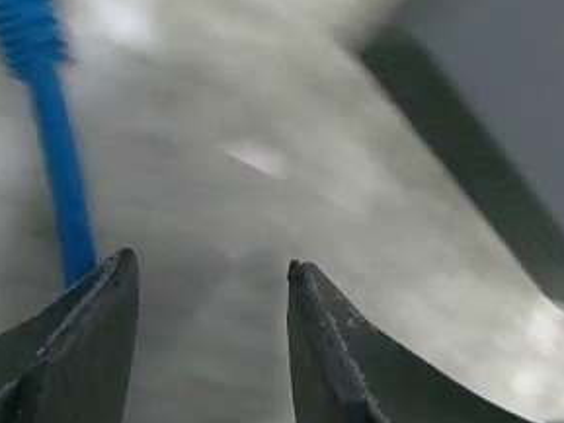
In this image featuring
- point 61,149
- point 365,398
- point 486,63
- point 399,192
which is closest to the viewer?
point 365,398

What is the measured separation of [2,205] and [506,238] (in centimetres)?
12.7

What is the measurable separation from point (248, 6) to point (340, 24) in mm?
23

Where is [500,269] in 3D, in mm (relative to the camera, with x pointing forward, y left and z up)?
(205, -57, -15)

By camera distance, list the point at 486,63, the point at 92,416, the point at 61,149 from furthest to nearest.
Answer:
the point at 486,63
the point at 61,149
the point at 92,416

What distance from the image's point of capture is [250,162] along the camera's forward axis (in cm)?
16.4

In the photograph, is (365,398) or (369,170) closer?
(365,398)

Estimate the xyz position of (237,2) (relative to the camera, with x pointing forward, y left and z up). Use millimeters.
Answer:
(158, 9, 44)

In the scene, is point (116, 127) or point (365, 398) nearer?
point (365, 398)

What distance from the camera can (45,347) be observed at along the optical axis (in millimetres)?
96

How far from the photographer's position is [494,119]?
16.4 cm

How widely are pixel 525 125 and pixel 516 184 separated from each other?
0.014 metres

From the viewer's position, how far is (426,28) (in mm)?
152

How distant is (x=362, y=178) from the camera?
179mm

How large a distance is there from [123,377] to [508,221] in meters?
0.104

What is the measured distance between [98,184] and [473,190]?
0.093 m

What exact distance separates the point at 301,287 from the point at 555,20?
90mm

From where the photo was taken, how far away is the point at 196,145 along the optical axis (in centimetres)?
15.7

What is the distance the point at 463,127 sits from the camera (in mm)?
168

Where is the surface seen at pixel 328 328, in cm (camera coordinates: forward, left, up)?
(10.7, -0.6, -1.6)

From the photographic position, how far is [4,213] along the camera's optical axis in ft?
0.455

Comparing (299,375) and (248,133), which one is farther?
(248,133)

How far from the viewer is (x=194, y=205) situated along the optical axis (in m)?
0.158
